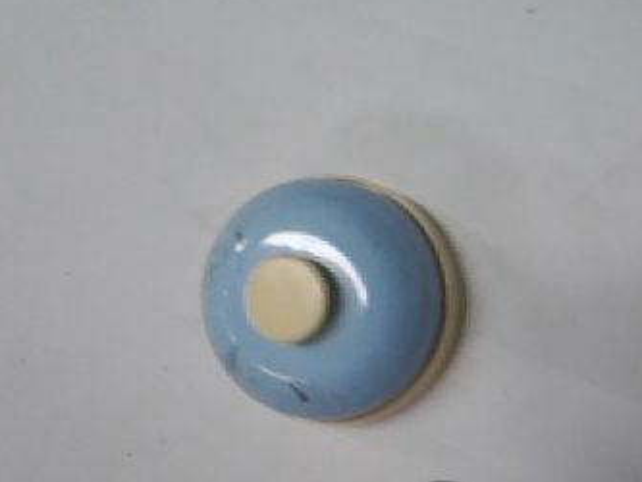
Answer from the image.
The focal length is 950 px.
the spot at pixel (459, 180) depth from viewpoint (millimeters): 247
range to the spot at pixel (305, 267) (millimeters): 213
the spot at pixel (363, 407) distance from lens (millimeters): 224
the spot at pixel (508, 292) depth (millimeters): 241
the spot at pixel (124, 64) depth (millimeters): 278
